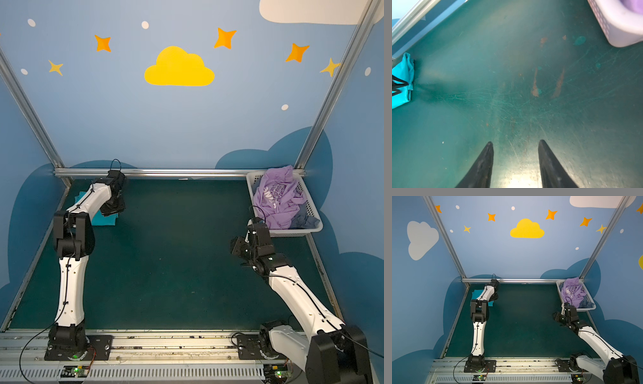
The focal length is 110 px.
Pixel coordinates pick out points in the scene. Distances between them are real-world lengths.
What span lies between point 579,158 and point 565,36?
20.5cm

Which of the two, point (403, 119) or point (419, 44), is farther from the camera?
point (419, 44)

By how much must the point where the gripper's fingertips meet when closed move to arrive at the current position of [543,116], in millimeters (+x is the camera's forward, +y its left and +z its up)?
(107, -54, 6)

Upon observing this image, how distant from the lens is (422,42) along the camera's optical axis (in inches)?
18.20

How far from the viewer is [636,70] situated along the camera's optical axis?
16.1 centimetres

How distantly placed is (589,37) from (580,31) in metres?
0.021

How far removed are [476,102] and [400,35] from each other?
506 mm

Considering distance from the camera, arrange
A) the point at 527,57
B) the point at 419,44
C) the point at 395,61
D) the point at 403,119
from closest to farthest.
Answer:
the point at 527,57 < the point at 403,119 < the point at 419,44 < the point at 395,61

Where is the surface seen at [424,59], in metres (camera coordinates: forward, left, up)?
(0.427, 0.397, 0.138)

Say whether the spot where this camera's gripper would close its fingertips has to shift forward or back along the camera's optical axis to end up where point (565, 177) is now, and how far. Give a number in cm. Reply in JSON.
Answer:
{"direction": "back", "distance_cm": 3.5}

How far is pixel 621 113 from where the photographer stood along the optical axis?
0.162 metres

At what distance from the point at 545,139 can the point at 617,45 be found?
0.186 metres

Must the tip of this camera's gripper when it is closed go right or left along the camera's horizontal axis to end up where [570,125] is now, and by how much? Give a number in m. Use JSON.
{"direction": "right", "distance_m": 0.094}

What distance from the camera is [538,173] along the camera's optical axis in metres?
0.194

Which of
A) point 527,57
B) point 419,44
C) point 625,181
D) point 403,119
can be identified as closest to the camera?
point 625,181

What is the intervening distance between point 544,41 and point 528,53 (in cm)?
3.9

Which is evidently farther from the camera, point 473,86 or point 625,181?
point 473,86

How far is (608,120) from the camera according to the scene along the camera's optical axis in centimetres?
16.6

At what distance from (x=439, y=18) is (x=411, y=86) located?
0.294 metres

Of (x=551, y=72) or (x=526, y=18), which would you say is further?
(x=526, y=18)

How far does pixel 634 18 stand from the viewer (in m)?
0.092

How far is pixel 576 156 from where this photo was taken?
0.176 m

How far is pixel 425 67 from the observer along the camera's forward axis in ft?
1.356

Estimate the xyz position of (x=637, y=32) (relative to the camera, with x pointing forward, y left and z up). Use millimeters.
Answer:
(94, -105, 50)

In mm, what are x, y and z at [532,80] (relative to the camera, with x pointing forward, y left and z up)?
(222, -32, 27)

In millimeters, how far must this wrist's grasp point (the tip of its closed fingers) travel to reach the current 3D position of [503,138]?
142

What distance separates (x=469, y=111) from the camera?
0.920 ft
